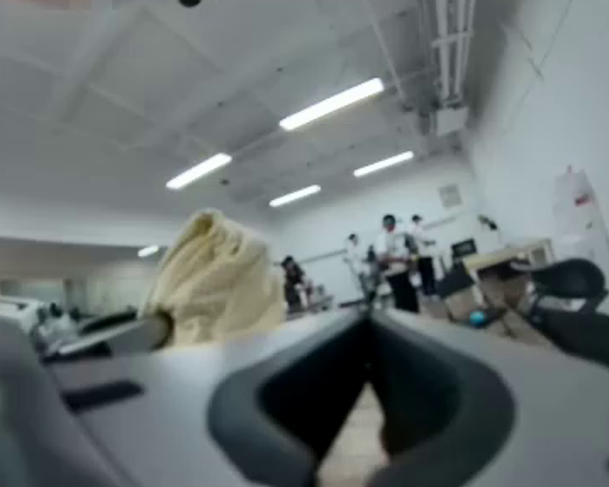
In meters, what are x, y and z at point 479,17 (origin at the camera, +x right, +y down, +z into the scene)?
(1.690, -2.268, 1.557)

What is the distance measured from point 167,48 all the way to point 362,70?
2463 millimetres

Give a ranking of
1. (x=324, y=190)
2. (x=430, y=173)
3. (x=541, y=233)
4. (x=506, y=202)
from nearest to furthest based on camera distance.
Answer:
(x=541, y=233) < (x=506, y=202) < (x=430, y=173) < (x=324, y=190)

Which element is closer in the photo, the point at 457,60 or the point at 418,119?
the point at 457,60

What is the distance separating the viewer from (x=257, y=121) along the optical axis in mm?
3868

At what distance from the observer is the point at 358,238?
6.189 meters

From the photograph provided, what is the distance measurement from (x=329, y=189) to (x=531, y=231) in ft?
15.575

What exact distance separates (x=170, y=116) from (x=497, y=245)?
4723 mm

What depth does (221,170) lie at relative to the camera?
5.179 metres

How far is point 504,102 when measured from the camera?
1.946 meters

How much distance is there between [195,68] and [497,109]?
3.707 meters

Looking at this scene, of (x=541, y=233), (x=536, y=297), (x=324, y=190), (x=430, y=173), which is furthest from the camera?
(x=324, y=190)

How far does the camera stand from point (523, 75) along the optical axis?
1355 mm

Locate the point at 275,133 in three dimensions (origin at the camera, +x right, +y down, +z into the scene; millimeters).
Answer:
(-524, -1768, 3987)

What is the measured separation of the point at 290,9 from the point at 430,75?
2103 millimetres

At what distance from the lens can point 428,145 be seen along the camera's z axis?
4.910 m

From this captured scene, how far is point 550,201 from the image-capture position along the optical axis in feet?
5.800

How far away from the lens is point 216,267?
25.5 cm

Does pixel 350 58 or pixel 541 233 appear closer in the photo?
pixel 541 233

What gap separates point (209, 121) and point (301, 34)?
1.990 metres

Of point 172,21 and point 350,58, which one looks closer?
point 172,21

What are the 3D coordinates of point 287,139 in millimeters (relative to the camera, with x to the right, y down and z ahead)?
(-341, -1757, 4229)

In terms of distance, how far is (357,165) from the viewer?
556.2 cm
